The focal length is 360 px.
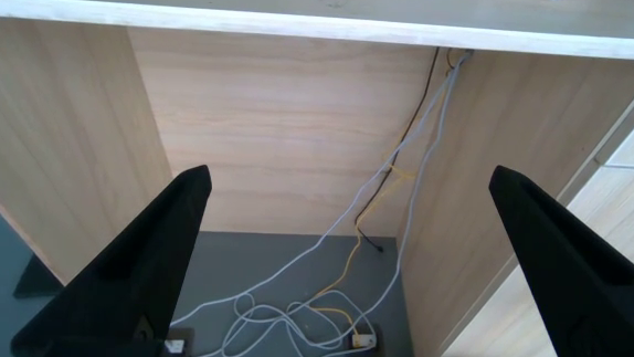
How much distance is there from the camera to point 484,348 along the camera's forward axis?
0.849m

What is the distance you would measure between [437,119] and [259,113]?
48.2cm

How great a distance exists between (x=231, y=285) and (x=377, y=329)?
505mm

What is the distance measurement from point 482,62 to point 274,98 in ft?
1.656

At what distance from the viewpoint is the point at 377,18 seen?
0.941 feet

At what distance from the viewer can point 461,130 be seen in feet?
2.790

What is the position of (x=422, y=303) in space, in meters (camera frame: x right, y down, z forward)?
(0.313, 0.371, 1.058)

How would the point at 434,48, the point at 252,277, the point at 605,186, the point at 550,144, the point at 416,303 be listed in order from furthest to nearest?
the point at 252,277, the point at 416,303, the point at 434,48, the point at 550,144, the point at 605,186

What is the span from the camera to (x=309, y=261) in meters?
1.298

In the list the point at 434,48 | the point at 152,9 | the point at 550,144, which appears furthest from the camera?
the point at 434,48

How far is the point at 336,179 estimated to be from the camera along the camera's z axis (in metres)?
1.180

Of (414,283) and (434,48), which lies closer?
(434,48)

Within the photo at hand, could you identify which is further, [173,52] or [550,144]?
[173,52]

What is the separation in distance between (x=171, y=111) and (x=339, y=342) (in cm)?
84.0

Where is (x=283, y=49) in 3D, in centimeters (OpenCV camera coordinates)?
(-7.8, -30.4, 88.3)

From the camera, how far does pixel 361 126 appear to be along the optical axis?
3.393 ft

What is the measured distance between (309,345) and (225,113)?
2.410 feet

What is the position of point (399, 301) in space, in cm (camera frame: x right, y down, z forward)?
(28.0, 41.6, 121.1)

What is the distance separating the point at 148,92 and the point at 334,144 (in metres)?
0.513

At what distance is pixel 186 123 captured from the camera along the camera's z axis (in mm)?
1034

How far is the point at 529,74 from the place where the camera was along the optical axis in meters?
0.617

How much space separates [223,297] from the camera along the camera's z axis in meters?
1.205

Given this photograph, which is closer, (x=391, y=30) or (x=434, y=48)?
(x=391, y=30)
